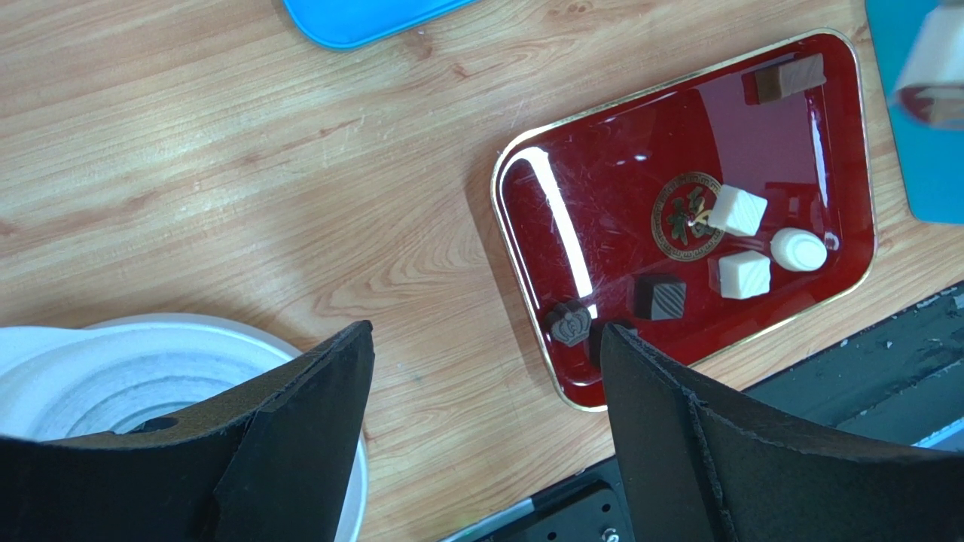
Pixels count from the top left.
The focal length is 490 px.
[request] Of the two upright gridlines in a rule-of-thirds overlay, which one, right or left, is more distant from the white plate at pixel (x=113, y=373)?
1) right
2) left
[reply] 1
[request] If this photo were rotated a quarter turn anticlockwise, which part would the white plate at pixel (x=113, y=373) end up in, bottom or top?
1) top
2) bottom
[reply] 2
